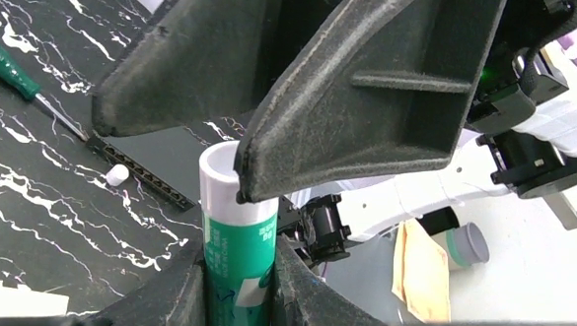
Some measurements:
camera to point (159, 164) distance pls 53.9 cm.
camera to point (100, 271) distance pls 44.3 cm.
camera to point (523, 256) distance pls 263.4 cm.
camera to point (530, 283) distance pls 250.8 cm.
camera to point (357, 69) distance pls 10.4 cm.
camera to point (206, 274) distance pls 11.5 cm.
